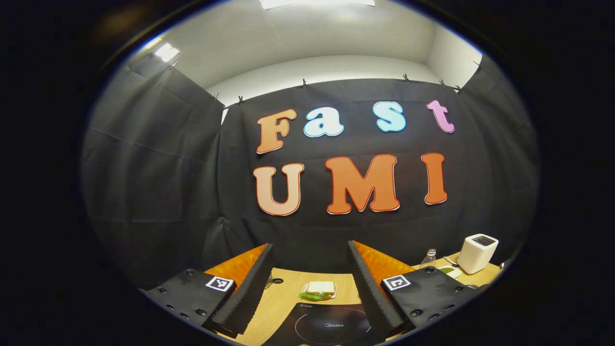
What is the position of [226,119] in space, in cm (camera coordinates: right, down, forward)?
(-56.9, -44.4, 91.7)

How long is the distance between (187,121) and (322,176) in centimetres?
85.6

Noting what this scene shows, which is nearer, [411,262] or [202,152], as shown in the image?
[411,262]

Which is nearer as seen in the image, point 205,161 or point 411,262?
point 411,262

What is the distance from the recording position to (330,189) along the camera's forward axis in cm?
66.1

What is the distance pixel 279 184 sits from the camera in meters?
0.73

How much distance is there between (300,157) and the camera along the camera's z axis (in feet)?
2.34

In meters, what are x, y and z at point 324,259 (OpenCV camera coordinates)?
(0.087, 0.475, 0.646)

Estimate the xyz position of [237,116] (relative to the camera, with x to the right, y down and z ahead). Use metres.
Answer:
(-0.466, -0.447, 0.890)

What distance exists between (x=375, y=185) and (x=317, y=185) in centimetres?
25.2

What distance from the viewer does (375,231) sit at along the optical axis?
0.61m

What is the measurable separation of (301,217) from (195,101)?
3.442 ft

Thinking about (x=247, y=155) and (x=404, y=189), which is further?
(x=247, y=155)

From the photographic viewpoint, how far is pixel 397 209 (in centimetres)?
58.8

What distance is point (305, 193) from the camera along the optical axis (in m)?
0.69

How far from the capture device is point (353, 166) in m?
0.64

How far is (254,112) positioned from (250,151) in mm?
304

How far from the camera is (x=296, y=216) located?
0.69 metres

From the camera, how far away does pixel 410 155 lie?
0.58m

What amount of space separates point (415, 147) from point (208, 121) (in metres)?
1.23

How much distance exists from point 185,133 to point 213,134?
0.750 ft
